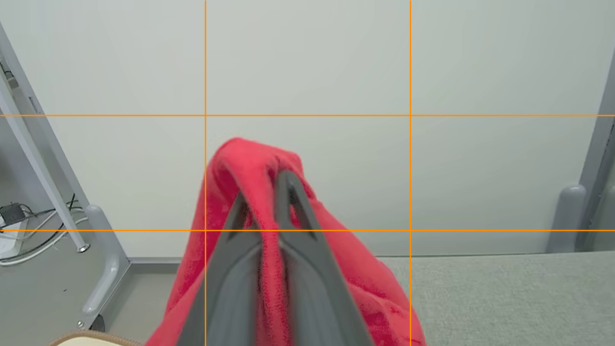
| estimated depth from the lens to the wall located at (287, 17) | 54.0 centimetres. |
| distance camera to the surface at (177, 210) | 78.0 centimetres. |
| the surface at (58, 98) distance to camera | 64.6 centimetres. |
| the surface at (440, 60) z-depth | 56.0 centimetres. |
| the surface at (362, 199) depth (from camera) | 72.1 centimetres. |
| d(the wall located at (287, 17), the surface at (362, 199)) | 35.9 centimetres. |
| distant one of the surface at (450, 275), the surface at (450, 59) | The surface at (450, 59). |
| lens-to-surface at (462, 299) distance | 36.4 centimetres. |
